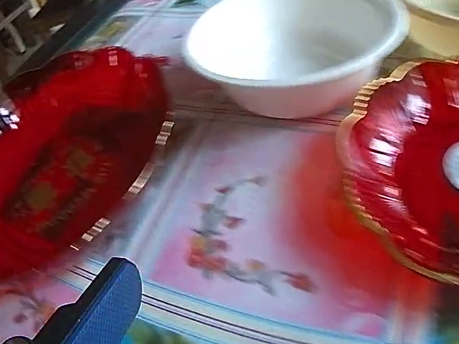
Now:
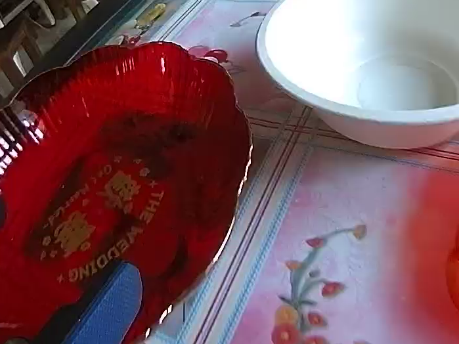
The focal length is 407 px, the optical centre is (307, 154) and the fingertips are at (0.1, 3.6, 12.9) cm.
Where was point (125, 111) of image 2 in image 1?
[84, 104]
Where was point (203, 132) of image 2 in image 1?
[143, 117]
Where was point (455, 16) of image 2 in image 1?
[349, 16]
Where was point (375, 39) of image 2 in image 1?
[283, 39]
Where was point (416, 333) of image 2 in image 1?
[300, 253]
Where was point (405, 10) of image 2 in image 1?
[307, 15]
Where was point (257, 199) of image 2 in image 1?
[181, 162]
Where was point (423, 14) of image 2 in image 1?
[321, 16]
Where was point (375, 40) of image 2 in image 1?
[282, 40]
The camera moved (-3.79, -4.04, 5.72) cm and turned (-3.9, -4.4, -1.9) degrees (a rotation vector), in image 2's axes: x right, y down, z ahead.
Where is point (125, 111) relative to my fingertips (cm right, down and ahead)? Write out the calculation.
Same point in image 1: (84, 104)
Lens distortion: too large to triangulate
Estimated depth ≈ 25.6 cm
Right of the camera ≈ -12.5 cm
Down from the camera ≈ -2.9 cm
From the fingertips = (right, down, depth) − fingertips = (-12.5, -2.9, 25.6) − (0.1, 3.6, 12.9) = (-12.6, -6.5, 12.7) cm
Would closing now pinch that exact spot? no
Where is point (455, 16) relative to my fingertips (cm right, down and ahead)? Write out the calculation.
Same point in image 1: (349, 16)
Lens distortion: too large to triangulate
Estimated depth ≈ 25.9 cm
Right of the camera ≈ 10.3 cm
Down from the camera ≈ -9.7 cm
From the fingertips = (right, down, depth) − fingertips = (10.3, -9.7, 25.9) − (0.1, 3.6, 12.9) = (10.2, -13.3, 13.0) cm
Would closing now pinch that exact spot? no
